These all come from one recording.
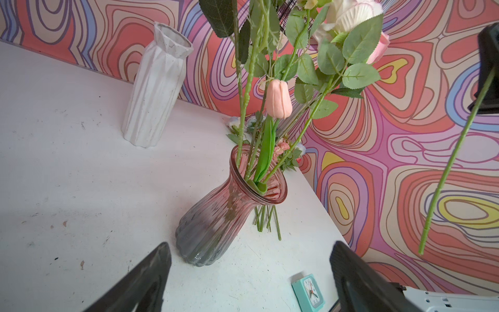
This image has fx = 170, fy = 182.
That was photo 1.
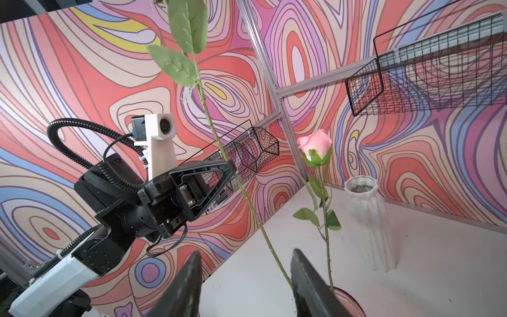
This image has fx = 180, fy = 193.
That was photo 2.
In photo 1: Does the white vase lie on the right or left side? Left.
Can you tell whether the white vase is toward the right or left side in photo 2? Right.
